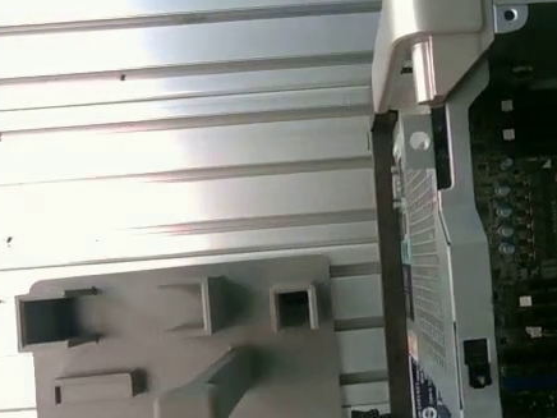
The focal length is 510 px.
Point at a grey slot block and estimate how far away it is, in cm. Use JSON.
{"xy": [116, 386], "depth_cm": 35.2}
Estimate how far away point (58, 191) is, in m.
0.374
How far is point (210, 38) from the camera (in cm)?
38.0
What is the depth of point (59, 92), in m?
0.377
